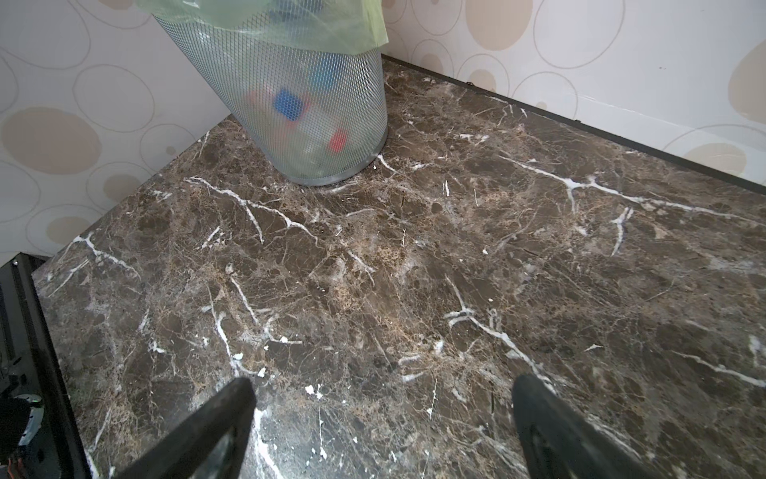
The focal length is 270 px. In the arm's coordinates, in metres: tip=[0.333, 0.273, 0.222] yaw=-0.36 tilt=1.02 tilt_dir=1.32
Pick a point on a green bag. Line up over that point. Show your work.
Green bag: pixel (291, 25)
Spot straight below the gripper: (415, 402)
Offset right in the image ≈ -0.076 m
Offset up in the image ≈ 0.260 m
Image right, in the arm's axes = (cos(yaw), sin(yaw)) = (cos(-0.36), sin(-0.36)) = (0.936, -0.352)
Image up, in the arm's axes = (-sin(yaw), cos(yaw)) = (0.352, 0.936)
Move = offset right × image right + offset up × image up = -0.076 × (0.936, -0.352) + 0.260 × (0.352, 0.936) = (0.020, 0.270) m
Target = tip + move = (0.333, 0.273) + (0.020, 0.270) = (0.353, 0.543) m
Distance to move = √(0.020² + 0.270²) = 0.271 m
Lined up already (within 0.02 m)? 0.271 ≥ 0.02, so no
